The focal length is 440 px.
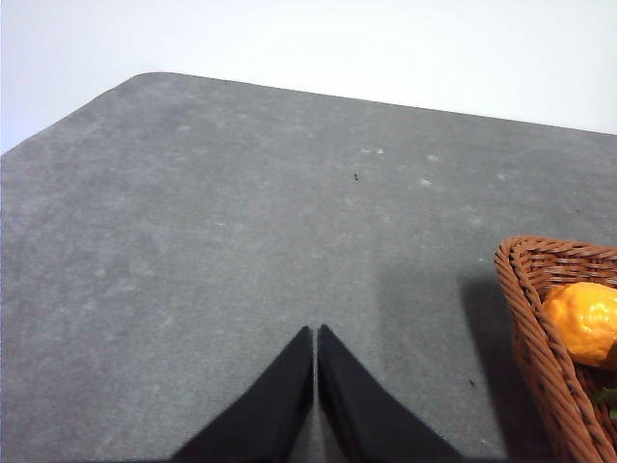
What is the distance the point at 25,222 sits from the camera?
13.63 inches

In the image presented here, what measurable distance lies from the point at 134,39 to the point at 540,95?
64.8cm

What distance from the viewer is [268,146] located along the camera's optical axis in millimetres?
526

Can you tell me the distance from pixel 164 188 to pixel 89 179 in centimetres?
6.9

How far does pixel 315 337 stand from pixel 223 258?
234mm

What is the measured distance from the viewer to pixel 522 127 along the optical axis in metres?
0.701

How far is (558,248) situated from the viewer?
0.288 metres

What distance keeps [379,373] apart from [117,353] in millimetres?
155

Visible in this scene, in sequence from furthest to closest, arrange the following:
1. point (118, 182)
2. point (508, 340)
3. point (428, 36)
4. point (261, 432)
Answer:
1. point (428, 36)
2. point (118, 182)
3. point (508, 340)
4. point (261, 432)

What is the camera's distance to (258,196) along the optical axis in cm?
42.5

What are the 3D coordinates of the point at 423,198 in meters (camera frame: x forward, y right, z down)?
(0.462, 0.108, -0.035)

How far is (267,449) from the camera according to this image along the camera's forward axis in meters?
0.070

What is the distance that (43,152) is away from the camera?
0.445 meters

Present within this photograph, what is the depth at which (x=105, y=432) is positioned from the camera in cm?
21.6

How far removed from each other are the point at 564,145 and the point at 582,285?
0.474 m

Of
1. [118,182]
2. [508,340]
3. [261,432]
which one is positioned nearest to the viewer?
[261,432]

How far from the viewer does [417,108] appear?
0.730 m

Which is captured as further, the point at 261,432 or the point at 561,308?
the point at 561,308

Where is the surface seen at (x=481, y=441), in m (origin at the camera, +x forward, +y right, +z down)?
(0.237, 0.086, 0.113)

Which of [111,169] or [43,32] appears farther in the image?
[43,32]

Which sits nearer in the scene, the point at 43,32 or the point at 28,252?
the point at 28,252

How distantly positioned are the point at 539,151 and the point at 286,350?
0.614 m

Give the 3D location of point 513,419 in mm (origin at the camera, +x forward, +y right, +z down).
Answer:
(251, 110, 107)
